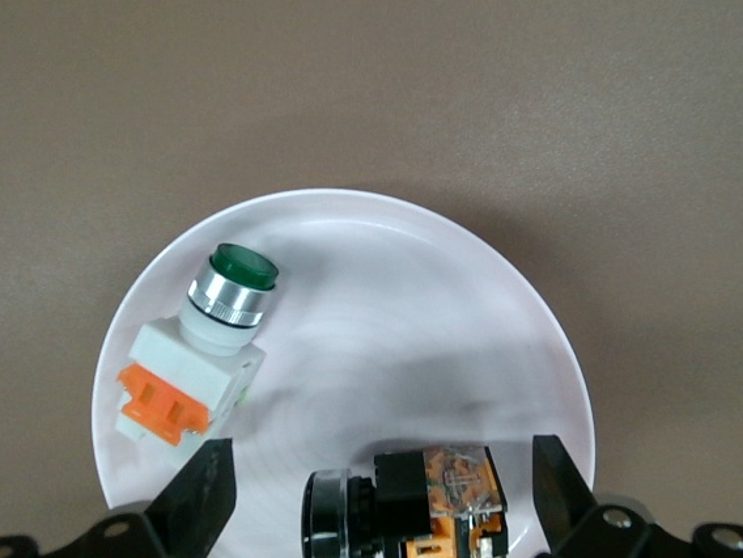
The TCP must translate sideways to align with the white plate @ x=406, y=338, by 0.007 m to the right.
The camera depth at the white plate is 0.191 m.
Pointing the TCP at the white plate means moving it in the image up.
